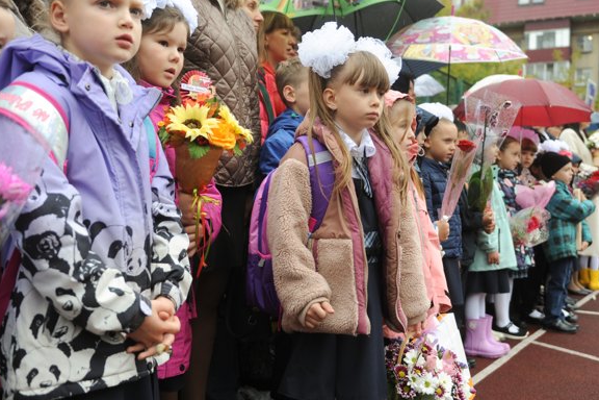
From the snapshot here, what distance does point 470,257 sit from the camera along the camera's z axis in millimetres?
5534

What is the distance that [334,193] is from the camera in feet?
9.61

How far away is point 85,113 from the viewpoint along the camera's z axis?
1.97m

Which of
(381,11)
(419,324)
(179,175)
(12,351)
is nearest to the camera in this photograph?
(12,351)

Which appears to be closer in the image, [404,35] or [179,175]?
[179,175]

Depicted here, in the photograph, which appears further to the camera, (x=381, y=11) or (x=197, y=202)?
(x=381, y=11)

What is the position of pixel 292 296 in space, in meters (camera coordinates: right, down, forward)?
(-0.03, 0.40, 2.78)

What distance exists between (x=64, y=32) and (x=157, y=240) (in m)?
0.72

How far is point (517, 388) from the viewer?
16.2ft

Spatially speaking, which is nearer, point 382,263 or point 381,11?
point 382,263

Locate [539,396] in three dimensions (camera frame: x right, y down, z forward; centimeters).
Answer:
(172, 140, 476)

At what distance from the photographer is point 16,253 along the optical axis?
1912 mm

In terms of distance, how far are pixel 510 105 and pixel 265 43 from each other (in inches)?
75.8

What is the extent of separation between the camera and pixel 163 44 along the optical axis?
279 centimetres

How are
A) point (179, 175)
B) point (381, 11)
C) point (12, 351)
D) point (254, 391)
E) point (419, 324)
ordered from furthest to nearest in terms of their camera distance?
point (381, 11) > point (254, 391) > point (419, 324) > point (179, 175) > point (12, 351)

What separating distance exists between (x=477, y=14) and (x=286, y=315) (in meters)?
24.7

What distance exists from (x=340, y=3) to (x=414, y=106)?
141 cm

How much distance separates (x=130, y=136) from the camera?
6.75 feet

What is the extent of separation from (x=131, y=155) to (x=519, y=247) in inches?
199

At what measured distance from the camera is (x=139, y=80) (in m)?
2.81

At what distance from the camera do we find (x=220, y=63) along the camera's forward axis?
3.28m

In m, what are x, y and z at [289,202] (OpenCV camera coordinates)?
(-0.04, 0.01, 2.89)

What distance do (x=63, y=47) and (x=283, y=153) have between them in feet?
5.13
